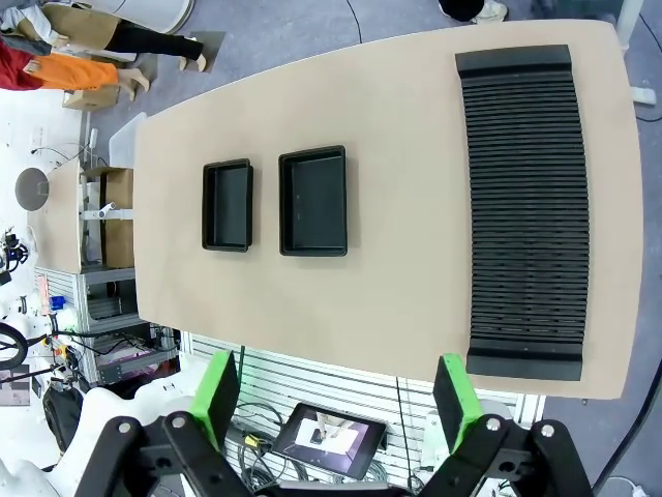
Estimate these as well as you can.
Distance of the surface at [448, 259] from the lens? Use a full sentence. The z-distance from the camera to the surface at [448, 259] is 56.2 cm.
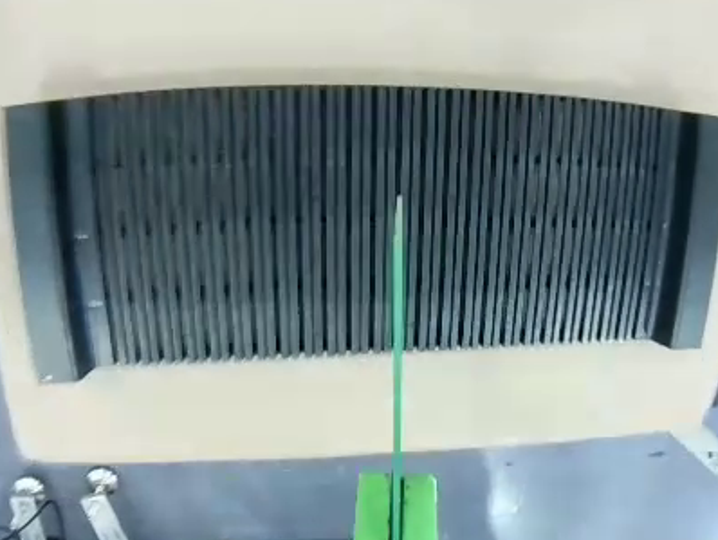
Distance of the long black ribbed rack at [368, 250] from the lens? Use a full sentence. The z-distance from the camera to the long black ribbed rack at [368, 250] is 42.2 cm.
